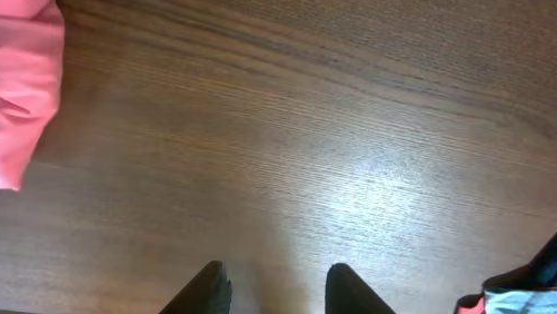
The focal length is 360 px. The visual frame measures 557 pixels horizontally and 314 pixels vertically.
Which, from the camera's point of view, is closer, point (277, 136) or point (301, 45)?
point (301, 45)

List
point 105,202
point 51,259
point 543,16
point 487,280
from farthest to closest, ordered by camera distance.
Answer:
point 487,280
point 51,259
point 105,202
point 543,16

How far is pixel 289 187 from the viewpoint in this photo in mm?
305

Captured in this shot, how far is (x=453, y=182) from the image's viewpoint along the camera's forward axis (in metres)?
0.31

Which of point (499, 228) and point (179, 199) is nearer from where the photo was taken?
point (179, 199)

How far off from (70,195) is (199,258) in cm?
12.5

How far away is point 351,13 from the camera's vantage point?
0.24 meters

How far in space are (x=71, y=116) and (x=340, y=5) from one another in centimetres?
21.0

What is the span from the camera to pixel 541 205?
1.069 feet

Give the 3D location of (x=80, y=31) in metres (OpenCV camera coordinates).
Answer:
(-0.132, -0.084, 0.237)

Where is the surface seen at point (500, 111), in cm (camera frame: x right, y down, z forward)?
(17.3, -3.5, 27.9)

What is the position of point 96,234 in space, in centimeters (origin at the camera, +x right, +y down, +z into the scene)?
(-16.3, 6.9, 32.1)

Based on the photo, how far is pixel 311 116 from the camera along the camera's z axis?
0.899ft

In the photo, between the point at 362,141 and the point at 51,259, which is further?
the point at 51,259

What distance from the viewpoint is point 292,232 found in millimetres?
329

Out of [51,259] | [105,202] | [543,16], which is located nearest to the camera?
[543,16]

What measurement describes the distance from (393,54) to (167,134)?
177 mm

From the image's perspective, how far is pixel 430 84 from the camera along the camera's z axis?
10.46 inches

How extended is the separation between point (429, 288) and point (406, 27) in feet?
0.88

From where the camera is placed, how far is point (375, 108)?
0.27 meters

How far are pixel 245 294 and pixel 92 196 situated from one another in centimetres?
17.4

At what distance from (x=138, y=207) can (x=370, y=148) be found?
20.1 cm

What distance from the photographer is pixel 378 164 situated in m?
0.30
